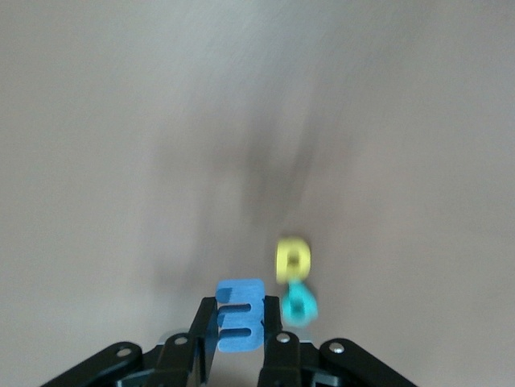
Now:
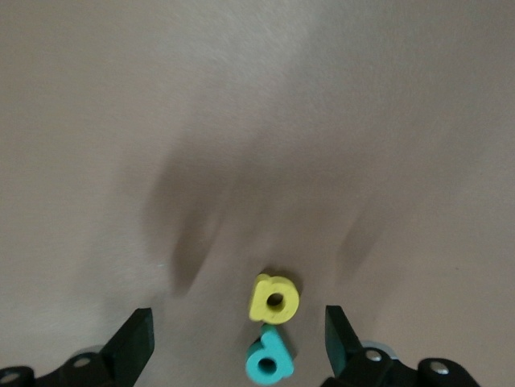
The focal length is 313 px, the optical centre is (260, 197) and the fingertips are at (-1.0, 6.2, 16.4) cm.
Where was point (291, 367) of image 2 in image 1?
[316, 309]
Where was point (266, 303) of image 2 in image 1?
[287, 264]
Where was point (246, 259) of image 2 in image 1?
[266, 228]
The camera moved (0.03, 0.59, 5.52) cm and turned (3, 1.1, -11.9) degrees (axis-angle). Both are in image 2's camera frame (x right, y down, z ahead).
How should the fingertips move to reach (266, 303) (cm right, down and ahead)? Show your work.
In image 1: (287, 264)
Lens distortion: small, but the shift is too small to rely on once the turn is undone
Depth ~ 16.6 cm
Right of the camera = (x - centre x) * depth / focal length = (266 - 260) * 16.6 / 313 = 0.3 cm
Down from the camera = (y - centre y) * depth / focal length = (303 - 197) * 16.6 / 313 = 5.6 cm
Offset = (right, down, depth) - fingertips = (0.3, 5.6, 16.6) - (-1.0, 6.2, 16.4) = (1.3, -0.6, 0.2) cm
If I closed now, would that point be between the fingertips? yes
